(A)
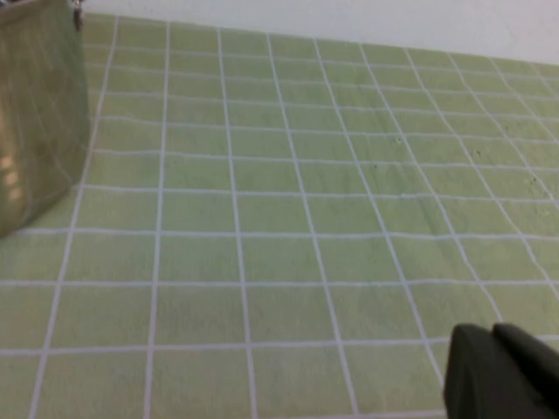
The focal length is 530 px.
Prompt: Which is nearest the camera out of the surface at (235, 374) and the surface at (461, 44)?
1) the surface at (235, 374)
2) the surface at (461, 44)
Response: 1) the surface at (235, 374)

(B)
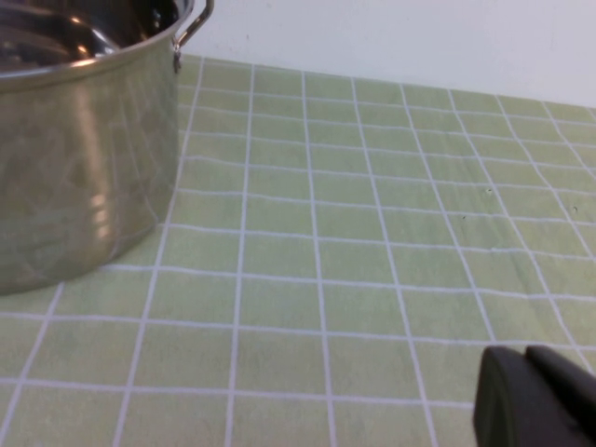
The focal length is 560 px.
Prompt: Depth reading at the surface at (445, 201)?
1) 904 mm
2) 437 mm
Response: 2) 437 mm

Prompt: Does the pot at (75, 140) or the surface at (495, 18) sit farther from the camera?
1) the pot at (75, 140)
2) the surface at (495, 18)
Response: 2) the surface at (495, 18)

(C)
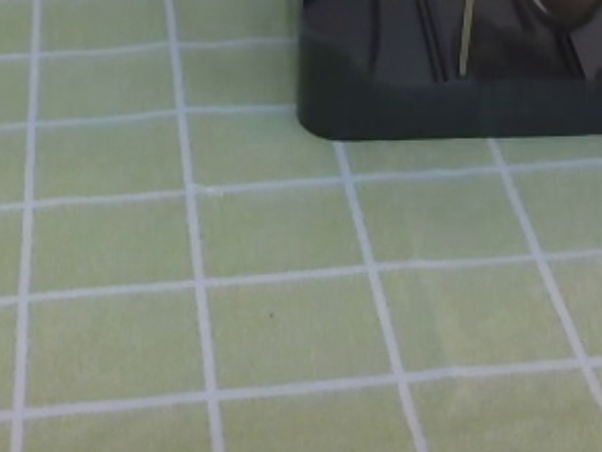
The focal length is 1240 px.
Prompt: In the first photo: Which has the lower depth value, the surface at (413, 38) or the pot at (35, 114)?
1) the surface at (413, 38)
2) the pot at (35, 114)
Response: 2) the pot at (35, 114)

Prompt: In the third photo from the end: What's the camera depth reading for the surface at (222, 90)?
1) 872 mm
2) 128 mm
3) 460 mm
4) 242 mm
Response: 3) 460 mm

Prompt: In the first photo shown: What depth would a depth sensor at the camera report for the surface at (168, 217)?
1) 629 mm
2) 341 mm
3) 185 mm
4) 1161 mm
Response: 2) 341 mm

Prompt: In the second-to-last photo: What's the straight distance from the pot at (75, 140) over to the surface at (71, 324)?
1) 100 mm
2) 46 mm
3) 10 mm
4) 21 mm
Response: 1) 100 mm

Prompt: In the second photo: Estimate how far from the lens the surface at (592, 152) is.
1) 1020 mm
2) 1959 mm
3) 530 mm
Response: 3) 530 mm

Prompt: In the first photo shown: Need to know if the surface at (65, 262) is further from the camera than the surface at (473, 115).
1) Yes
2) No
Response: 2) No

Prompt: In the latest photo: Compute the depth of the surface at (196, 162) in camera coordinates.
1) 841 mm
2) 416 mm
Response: 2) 416 mm

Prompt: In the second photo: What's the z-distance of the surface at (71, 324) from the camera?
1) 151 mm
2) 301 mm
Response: 2) 301 mm

